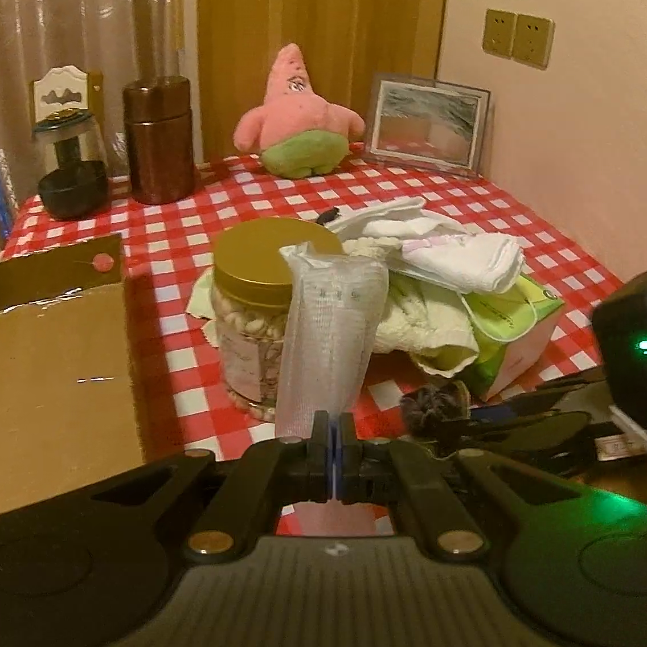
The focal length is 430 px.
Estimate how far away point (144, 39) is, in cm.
117.1
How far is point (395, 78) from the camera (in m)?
0.70
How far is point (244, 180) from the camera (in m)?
0.69
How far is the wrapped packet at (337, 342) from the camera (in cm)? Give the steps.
Actual size ≈ 3.5 cm
Opposite edges: (284, 341), (374, 344)
Size in the image = √((374 − 284)² + (344 − 341)²) = 90 px
Distance from the camera = focal length × actual size ÷ size in the image = 430 × 3.5 ÷ 90 = 16.7 cm
